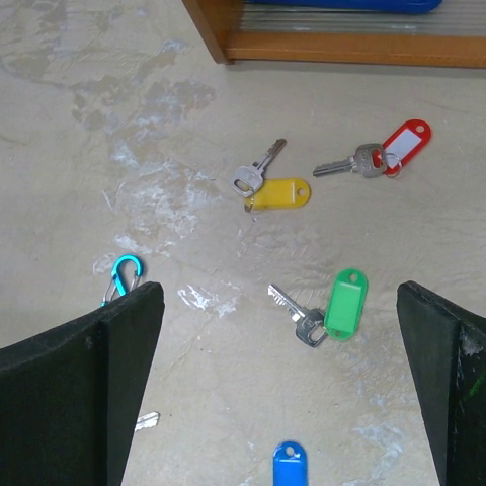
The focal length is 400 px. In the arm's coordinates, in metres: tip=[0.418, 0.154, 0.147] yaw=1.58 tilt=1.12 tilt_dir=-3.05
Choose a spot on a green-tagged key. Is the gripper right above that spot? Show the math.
Green-tagged key: pixel (341, 318)
Going straight down, the gripper lands at: (314, 311)
Error right in the picture ≈ 0.019 m
Error up in the picture ≈ -0.004 m
Picture right, in the arm's axes = (cos(yaw), sin(yaw)) = (cos(1.58), sin(1.58)) = (-0.009, 1.000)
Picture up, in the arm's axes = (-sin(yaw), cos(yaw)) = (-1.000, -0.009)
Move = error right × picture right + error up × picture up = 0.019 × (-0.009, 1.000) + (-0.004) × (-1.000, -0.009) = (0.004, 0.019) m
New position = tip + move = (0.418, 0.154) + (0.004, 0.019) = (0.422, 0.173) m
Distance to move = √(0.004² + 0.019²) = 0.019 m
Lined up (within 0.02 m)? 0.019 < 0.02, so yes
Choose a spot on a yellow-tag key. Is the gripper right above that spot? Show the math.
Yellow-tag key: pixel (278, 192)
Going straight down, the gripper lands at: (314, 311)
Error right in the picture ≈ -0.023 m
Error up in the picture ≈ 0.086 m
Picture right, in the arm's axes = (cos(yaw), sin(yaw)) = (cos(1.58), sin(1.58)) = (-0.009, 1.000)
Picture up, in the arm's axes = (-sin(yaw), cos(yaw)) = (-1.000, -0.009)
Move = error right × picture right + error up × picture up = -0.023 × (-0.009, 1.000) + 0.086 × (-1.000, -0.009) = (-0.086, -0.024) m
New position = tip + move = (0.418, 0.154) + (-0.086, -0.024) = (0.332, 0.130) m
Distance to move = √((-0.086)² + (-0.024)²) = 0.089 m
Lined up (within 0.02 m)? 0.089 ≥ 0.02, so no
